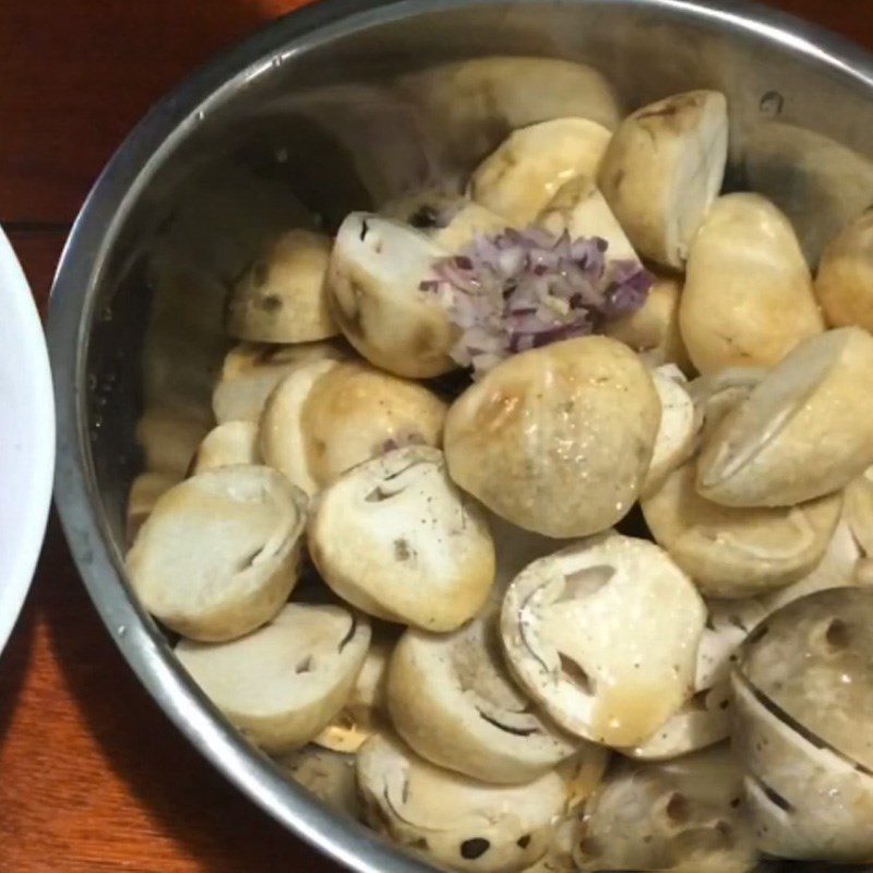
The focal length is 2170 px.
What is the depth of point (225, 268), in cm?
43.8
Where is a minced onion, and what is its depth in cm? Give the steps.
Pixel: (533, 293)
Edge pixels: (443, 306), (650, 275)
Size in pixels = √((650 − 443)² + (306 − 275)²) = 209 px
Real size ≈ 4.0 cm
Depth = focal length × real size ÷ size in pixels = 2170 × 4.0 ÷ 209 = 41.5 cm
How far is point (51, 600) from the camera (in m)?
0.415
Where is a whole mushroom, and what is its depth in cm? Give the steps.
Pixel: (558, 437)
Edge pixels: (455, 480), (656, 393)
Size in pixels = √((656 − 455)² + (480 − 393)²) = 219 px
Real size ≈ 3.9 cm
Depth = focal length × real size ÷ size in pixels = 2170 × 3.9 ÷ 219 = 38.6 cm
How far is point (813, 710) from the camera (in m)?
0.362
